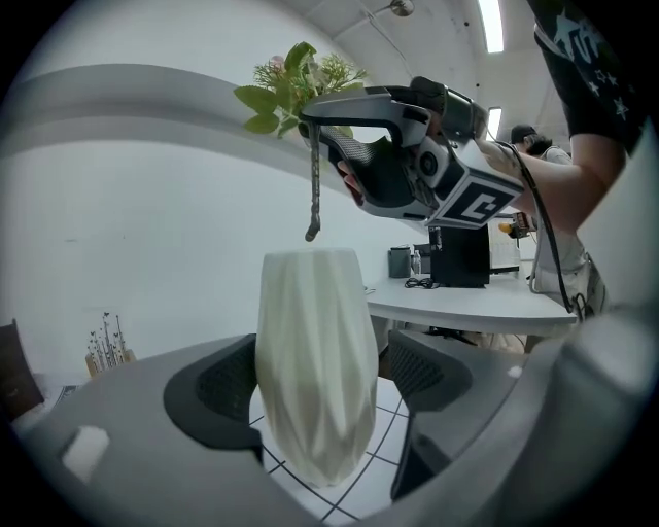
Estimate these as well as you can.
Which is the closer of the two, the vase located at 315,359 or the surface at 234,236?
Answer:
That would be the vase located at 315,359.
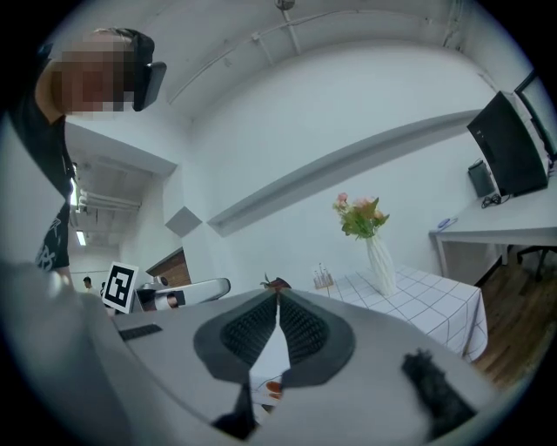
Which is the closer of the two, the vase located at 380,266 or the surface at 233,107?
Answer:
That would be the vase located at 380,266.
